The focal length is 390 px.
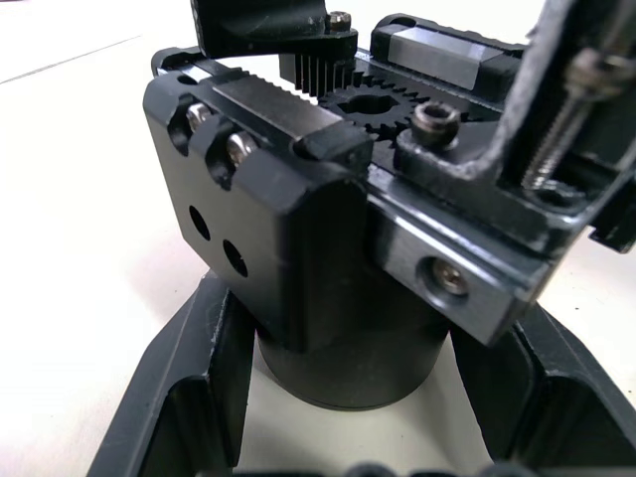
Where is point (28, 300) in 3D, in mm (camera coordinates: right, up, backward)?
(-77, -17, -105)

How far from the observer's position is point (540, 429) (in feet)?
0.20

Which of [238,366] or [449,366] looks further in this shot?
[449,366]

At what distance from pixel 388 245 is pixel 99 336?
0.08m

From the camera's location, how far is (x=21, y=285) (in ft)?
0.35

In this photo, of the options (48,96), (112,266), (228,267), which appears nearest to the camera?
(228,267)

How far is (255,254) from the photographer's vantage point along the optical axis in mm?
52

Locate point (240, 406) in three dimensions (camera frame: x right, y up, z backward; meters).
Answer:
(-0.014, -0.031, -0.071)

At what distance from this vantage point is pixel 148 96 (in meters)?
0.06

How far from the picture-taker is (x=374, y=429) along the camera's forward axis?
0.275 feet

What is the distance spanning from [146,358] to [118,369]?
1.55 inches

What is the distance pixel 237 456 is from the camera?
0.07 m

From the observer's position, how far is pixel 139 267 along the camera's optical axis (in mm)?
114

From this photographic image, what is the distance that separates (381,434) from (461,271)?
52 millimetres

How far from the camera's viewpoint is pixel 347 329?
0.196 feet

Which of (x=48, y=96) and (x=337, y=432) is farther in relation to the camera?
(x=48, y=96)

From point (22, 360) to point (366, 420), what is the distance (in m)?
0.08

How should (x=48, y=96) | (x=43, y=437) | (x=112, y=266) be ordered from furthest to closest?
(x=48, y=96) > (x=112, y=266) > (x=43, y=437)

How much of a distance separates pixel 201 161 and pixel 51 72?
0.742 feet

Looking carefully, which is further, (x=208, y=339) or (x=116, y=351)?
(x=116, y=351)

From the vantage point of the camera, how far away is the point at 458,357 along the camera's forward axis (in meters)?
0.08

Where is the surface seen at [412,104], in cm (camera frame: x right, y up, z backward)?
(1.6, 2.2, -6.5)
